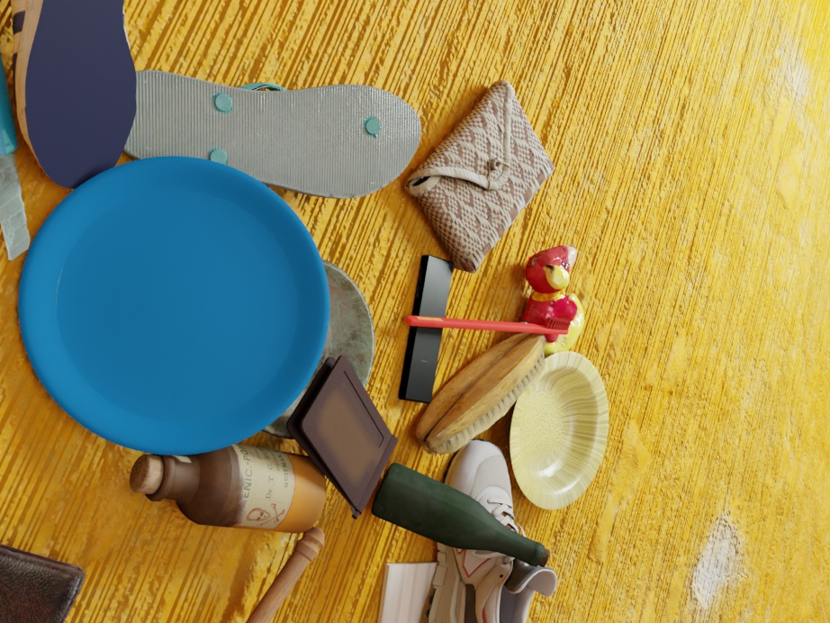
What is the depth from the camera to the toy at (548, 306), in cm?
95.2
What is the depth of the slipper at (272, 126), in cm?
70.0
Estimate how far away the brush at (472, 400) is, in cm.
88.0
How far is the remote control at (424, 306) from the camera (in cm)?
84.7
